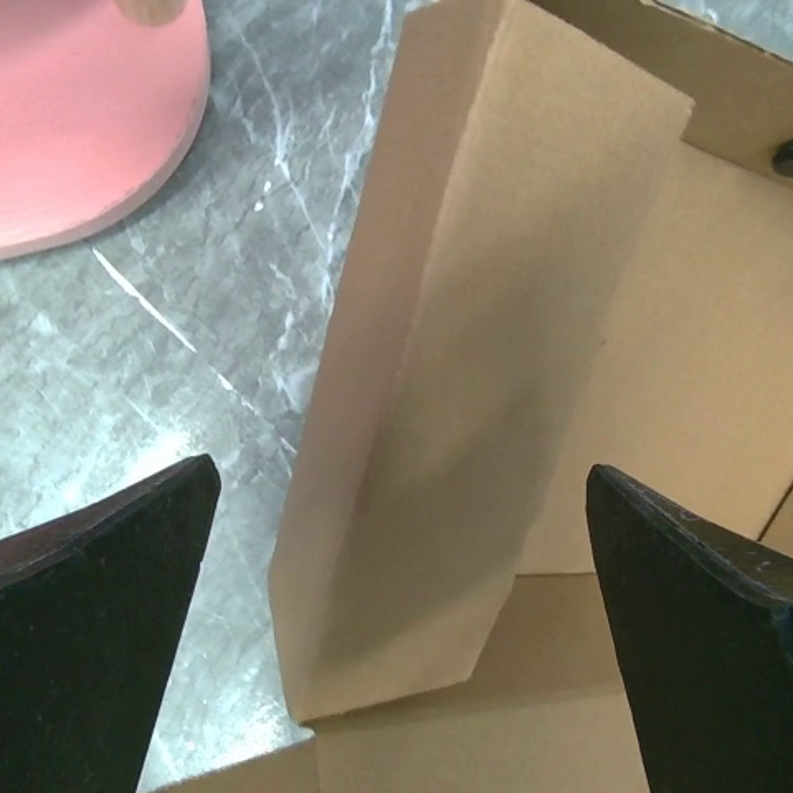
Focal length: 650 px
(1) Does going left move the gripper away from the cardboard at (519, 161)?
Solution: Yes.
(2) As seen in the frame, on which horizontal side of the fingertips is the box at (585, 281)?
Solution: right
